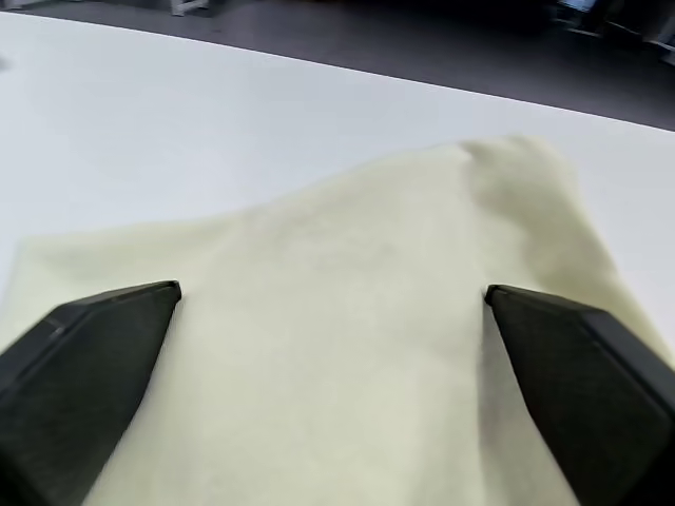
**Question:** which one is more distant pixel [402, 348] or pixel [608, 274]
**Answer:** pixel [608, 274]

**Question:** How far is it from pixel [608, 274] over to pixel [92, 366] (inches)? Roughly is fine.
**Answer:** 6

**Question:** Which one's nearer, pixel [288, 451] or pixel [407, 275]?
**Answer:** pixel [288, 451]

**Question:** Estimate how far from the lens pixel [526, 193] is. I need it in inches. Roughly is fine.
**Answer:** 5

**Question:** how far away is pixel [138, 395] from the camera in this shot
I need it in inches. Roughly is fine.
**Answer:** 3

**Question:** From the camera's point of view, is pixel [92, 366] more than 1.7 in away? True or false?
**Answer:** true

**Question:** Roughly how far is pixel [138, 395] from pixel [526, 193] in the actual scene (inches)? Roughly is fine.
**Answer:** 6

